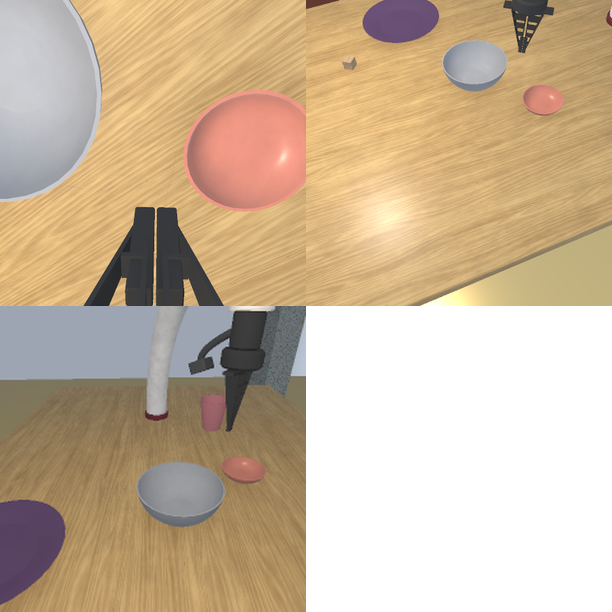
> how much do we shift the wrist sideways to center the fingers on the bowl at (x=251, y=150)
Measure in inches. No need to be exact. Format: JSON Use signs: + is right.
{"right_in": 3}
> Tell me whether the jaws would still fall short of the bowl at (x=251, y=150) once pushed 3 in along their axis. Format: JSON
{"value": true}
